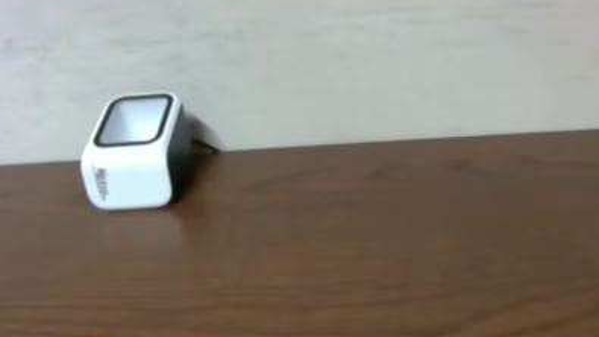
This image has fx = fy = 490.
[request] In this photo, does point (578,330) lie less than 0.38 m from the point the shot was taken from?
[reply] Yes.
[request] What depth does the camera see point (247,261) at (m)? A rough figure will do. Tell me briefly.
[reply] I'd estimate 0.41 m.
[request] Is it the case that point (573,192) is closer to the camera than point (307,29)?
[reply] Yes.
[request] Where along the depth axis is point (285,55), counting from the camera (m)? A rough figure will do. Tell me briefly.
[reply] 0.57 m, roughly.
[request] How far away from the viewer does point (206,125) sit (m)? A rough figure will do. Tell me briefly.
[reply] Point (206,125) sits about 0.61 m away.
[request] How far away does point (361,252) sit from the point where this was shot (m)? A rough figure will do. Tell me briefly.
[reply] 0.40 m, roughly.
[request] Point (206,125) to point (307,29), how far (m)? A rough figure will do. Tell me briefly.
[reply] The distance is about 0.17 m.
